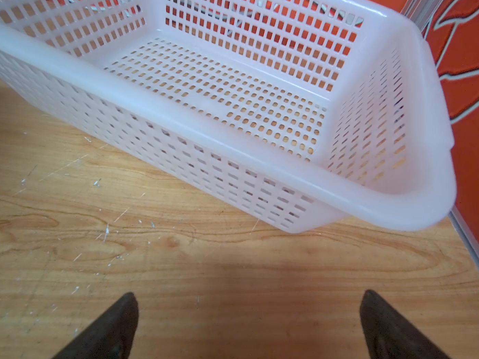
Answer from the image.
Work out how far the white basket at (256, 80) is from the camera's viewpoint.
Approx. 31.0 cm

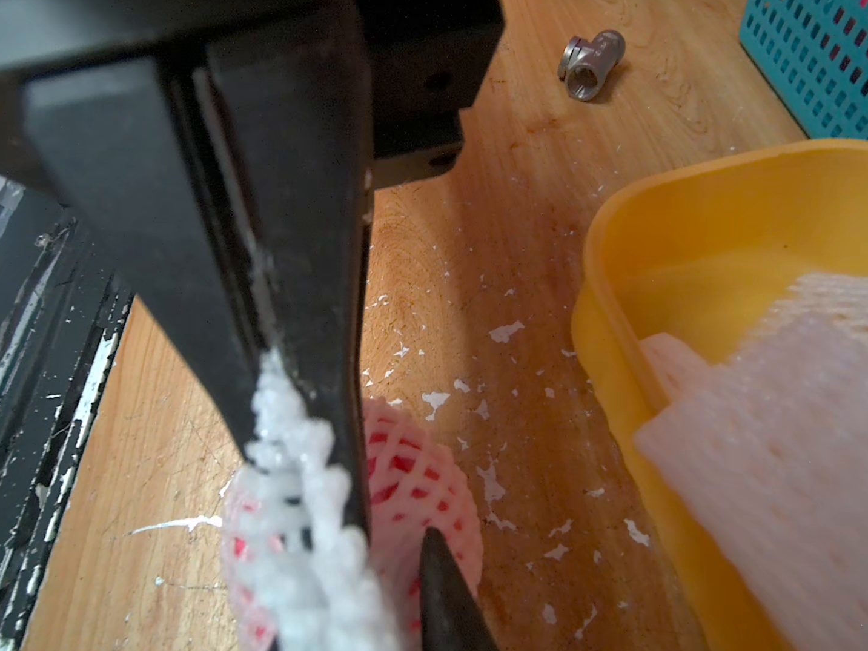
Work out how far the yellow tray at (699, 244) is from the camera's viewpoint.
Approx. 20.3 cm

